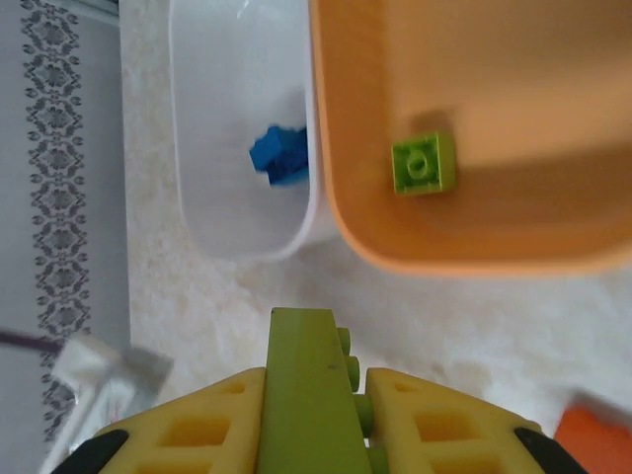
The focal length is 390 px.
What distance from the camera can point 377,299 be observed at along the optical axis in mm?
284

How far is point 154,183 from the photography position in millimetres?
511

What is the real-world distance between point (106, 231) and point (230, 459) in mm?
659

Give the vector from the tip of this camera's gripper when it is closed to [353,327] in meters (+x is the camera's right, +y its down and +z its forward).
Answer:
(0.028, 0.031, 0.208)

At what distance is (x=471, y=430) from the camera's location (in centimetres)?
6.7

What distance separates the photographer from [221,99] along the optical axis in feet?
1.178

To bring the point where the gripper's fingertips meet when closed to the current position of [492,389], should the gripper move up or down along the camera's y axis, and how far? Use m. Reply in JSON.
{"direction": "down", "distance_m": 0.054}

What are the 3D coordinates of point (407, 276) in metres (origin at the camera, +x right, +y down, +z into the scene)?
(0.062, 0.024, 0.267)

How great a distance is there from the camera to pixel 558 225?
0.198m

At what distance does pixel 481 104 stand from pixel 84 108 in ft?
1.959

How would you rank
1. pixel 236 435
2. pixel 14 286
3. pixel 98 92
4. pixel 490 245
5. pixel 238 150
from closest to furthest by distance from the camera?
pixel 236 435
pixel 490 245
pixel 238 150
pixel 14 286
pixel 98 92

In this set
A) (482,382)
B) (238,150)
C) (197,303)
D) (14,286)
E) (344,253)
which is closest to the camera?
(482,382)

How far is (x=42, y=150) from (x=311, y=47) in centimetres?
51.8

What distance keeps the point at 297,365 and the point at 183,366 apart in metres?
0.449

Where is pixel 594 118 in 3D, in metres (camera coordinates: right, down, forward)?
(0.135, -0.060, 0.186)

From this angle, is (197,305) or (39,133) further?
(39,133)

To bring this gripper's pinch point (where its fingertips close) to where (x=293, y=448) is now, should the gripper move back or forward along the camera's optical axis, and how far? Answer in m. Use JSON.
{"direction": "back", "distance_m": 0.027}

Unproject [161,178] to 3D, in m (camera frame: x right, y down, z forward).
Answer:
(-0.199, -0.081, 0.497)

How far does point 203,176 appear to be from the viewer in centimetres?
35.0

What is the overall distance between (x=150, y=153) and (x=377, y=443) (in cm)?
51.8

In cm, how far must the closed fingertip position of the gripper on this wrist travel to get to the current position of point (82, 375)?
13.0

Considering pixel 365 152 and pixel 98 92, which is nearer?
pixel 365 152

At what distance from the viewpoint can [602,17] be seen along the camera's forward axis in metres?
0.182

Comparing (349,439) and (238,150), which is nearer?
(349,439)

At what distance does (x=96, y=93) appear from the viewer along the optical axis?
60.2cm

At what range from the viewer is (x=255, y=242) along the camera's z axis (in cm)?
32.7

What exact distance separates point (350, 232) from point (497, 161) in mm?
93
